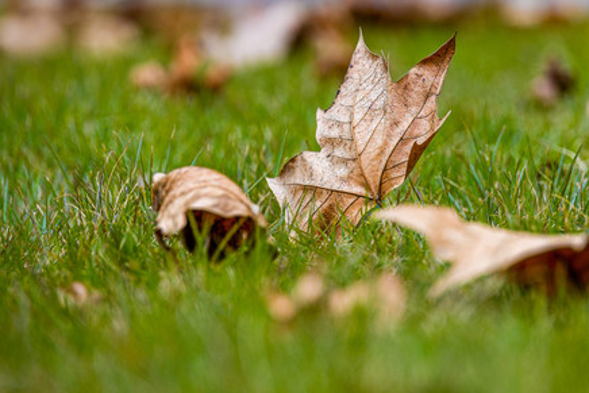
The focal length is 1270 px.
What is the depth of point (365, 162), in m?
0.641
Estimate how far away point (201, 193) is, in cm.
59.5
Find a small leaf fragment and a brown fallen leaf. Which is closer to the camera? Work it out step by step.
Small leaf fragment: at (204, 208), depth ≈ 58.5 cm
Brown fallen leaf: at (543, 254), depth ≈ 52.8 cm
Compare the depths: 52.8 < 58.5
Closer: brown fallen leaf
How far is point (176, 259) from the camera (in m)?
0.587
